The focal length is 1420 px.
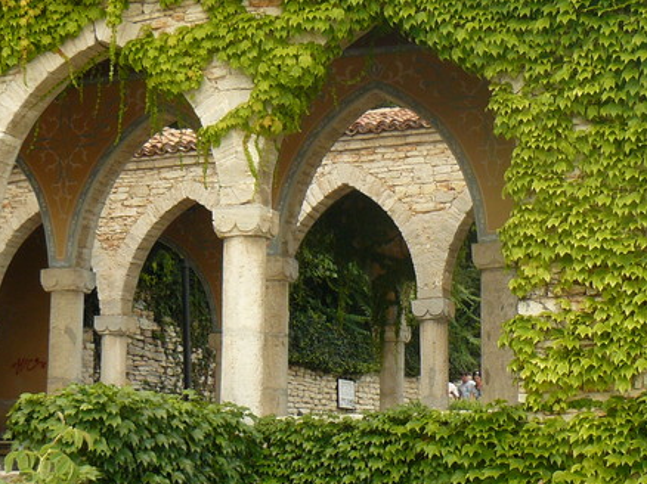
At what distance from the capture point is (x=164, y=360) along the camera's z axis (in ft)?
65.0

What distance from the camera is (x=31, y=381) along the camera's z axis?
18922mm

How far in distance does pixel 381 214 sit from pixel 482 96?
491 centimetres

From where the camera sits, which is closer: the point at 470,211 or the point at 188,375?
the point at 470,211

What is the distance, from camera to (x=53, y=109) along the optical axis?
45.9ft

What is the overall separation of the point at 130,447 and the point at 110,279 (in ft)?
26.8

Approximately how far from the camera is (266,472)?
983 centimetres

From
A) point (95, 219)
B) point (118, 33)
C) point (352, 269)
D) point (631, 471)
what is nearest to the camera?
point (631, 471)

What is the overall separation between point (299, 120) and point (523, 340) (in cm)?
257

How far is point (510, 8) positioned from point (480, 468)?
312cm

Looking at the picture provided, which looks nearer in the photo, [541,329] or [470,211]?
[541,329]

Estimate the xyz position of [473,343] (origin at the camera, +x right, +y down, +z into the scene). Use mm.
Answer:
(2876, 1938, 27151)

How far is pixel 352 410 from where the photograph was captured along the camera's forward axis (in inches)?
866

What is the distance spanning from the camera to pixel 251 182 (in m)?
10.5

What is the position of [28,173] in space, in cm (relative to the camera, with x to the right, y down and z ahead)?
(-295, -69, 1424)

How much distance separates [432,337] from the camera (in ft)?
48.6

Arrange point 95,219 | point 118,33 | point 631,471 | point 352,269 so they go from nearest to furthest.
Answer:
point 631,471 < point 118,33 < point 95,219 < point 352,269

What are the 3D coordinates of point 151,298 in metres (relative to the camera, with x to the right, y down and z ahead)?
(-2.39, 0.79, 19.74)

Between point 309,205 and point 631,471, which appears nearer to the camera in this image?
point 631,471

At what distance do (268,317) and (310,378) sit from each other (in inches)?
344

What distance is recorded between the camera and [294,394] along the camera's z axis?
20938mm

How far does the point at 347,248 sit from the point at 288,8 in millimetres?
7523

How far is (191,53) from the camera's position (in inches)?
423
